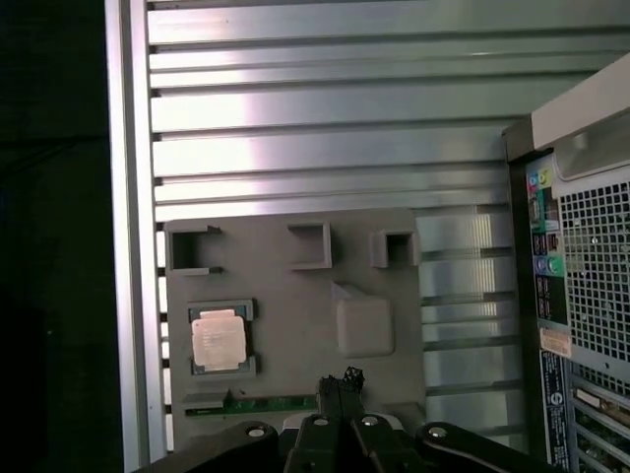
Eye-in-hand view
What's the 3D distance the spot at (433,427) to the spot at (101,32)?
Answer: About 145.6 centimetres.
Please report how much more distance separates the camera from the spot at (76,166) than from the green memory stick at (258,402).
Answer: About 85.5 centimetres.
how far away is the spot at (244,281) from the camera in this shot
Answer: About 33.8 centimetres.
What distance separates the spot at (76,166) from the green memory stick at (258,402)?
Answer: About 115.1 centimetres.
How far into the scene is the spot at (186,310), counting from the camera?
Answer: About 32.2 centimetres.
How far back is the spot at (101,32) relative to the spot at (433,427), as seen by the camera?
Answer: About 107.2 centimetres.
